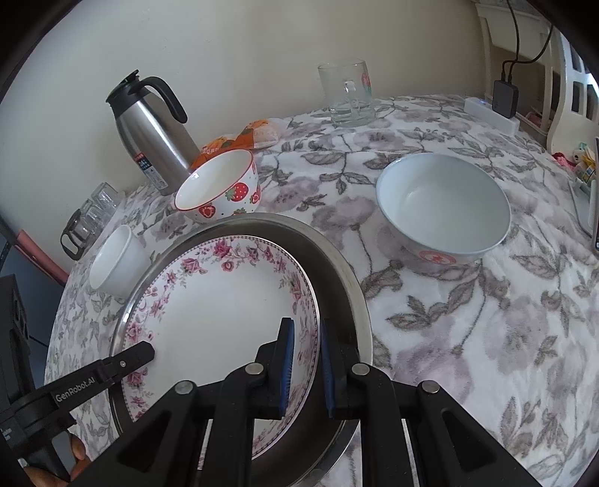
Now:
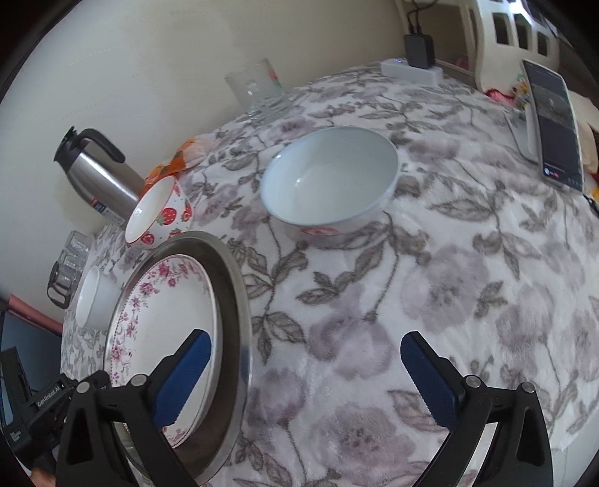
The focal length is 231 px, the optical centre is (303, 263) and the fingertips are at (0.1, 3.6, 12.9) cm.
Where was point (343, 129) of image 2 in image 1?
[453, 159]
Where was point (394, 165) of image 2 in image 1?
[506, 212]
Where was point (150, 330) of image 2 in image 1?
[180, 316]
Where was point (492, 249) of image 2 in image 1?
[553, 306]
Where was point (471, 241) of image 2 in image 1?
[540, 295]
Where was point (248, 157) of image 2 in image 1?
[333, 155]
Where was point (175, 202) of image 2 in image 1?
[249, 178]
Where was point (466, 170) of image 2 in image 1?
[540, 228]
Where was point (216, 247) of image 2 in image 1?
[313, 239]
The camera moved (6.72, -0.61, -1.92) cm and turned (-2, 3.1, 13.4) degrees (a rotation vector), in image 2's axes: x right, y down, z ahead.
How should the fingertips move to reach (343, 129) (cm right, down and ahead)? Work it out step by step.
Match in image 1: (453, 159)
Lens distortion: too large to triangulate
Depth ≈ 18.3 cm
Right of the camera ≈ 3.6 cm
Down from the camera ≈ -12.3 cm
Offset = (right, down, depth) − fingertips = (3.6, -12.3, 18.3) − (0.1, 3.6, 12.9) = (3.5, -15.9, 5.4) cm
If I closed now, would that point be between the fingertips? no
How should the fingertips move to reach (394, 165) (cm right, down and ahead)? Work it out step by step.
Match in image 1: (506, 212)
Lens distortion: too large to triangulate
Depth ≈ 14.7 cm
Right of the camera ≈ 6.6 cm
Down from the camera ≈ -7.1 cm
Offset = (right, down, depth) − fingertips = (6.6, -7.1, 14.7) − (0.1, 3.6, 12.9) = (6.5, -10.7, 1.8) cm
If I closed now, would that point be between the fingertips? no
